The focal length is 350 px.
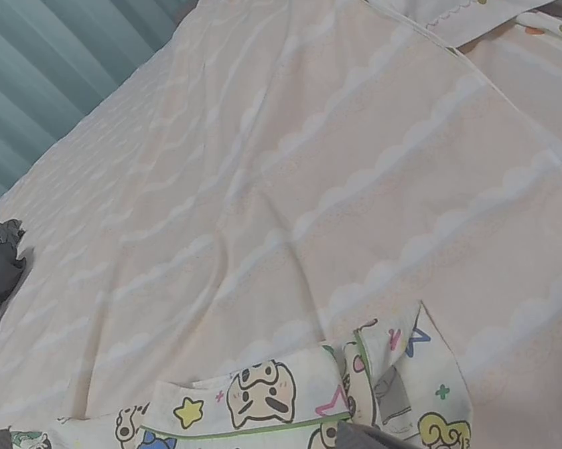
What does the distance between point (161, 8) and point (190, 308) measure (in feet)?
4.986

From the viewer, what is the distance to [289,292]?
26.0 centimetres

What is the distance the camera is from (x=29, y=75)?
3.824ft

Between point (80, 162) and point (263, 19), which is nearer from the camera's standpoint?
point (263, 19)

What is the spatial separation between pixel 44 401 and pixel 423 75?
49.0 cm

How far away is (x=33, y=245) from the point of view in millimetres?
593

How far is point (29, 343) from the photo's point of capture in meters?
0.376

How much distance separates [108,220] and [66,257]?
10.6 cm

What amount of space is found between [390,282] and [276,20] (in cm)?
30.0

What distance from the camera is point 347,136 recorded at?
1.002 feet

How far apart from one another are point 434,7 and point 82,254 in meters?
0.542

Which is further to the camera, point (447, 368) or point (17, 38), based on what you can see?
point (17, 38)

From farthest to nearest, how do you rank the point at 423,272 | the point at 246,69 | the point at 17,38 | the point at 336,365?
1. the point at 17,38
2. the point at 246,69
3. the point at 423,272
4. the point at 336,365

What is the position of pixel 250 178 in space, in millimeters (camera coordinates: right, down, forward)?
(-28, -42, 327)

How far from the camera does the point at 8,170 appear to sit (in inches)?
52.00

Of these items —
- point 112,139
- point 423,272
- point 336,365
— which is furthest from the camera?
point 112,139

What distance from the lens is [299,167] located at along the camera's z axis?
318 millimetres

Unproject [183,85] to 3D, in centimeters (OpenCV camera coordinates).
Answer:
(-15.6, -24.3, 56.6)

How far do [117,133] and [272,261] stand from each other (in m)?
0.659

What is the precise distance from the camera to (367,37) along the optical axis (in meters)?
0.310

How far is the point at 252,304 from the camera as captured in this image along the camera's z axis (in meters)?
0.268

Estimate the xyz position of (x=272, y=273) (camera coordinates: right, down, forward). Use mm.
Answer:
(-6, 38, 275)
